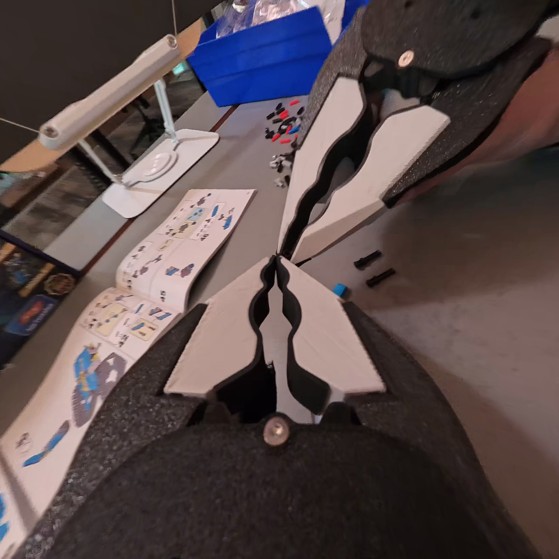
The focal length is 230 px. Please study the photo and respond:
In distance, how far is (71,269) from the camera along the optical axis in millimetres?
327

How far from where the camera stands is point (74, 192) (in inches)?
99.11

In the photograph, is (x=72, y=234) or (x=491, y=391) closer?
(x=491, y=391)

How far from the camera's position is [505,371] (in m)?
0.14

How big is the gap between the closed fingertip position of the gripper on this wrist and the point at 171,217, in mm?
256

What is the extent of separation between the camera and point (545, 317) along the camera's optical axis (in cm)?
14.6

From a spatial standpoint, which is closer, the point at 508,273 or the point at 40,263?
the point at 508,273

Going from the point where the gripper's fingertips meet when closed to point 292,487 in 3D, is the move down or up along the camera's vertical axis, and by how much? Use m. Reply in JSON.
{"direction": "down", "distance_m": 0.053}

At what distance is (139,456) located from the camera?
1.87 inches

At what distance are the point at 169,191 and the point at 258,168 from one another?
16.4cm

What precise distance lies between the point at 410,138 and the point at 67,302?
0.42m

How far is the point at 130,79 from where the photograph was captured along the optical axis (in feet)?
0.94

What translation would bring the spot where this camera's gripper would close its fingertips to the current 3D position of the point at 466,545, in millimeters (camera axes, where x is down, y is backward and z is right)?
(57, 115, 30)

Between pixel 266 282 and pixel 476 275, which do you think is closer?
pixel 266 282

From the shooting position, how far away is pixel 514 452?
0.12m

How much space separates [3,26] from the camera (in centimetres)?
23.6

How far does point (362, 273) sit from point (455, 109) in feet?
0.41

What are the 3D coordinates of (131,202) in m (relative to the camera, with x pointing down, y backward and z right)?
(-0.135, -0.410, -0.259)

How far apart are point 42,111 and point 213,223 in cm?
21.7

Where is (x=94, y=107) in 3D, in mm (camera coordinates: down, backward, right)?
(-202, -276, -218)

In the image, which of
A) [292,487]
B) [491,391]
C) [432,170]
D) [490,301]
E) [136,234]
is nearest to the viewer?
[292,487]

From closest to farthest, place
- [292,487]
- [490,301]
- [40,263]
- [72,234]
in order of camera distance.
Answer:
[292,487] < [490,301] < [40,263] < [72,234]

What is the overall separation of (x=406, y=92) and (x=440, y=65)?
2.1 centimetres

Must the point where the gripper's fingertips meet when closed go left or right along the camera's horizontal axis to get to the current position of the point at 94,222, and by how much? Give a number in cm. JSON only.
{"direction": "left", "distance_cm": 33.4}

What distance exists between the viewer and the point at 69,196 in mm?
2509

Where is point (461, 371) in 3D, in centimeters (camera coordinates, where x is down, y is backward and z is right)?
(5.7, -14.6, 11.3)

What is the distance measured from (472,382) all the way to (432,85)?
0.527ft
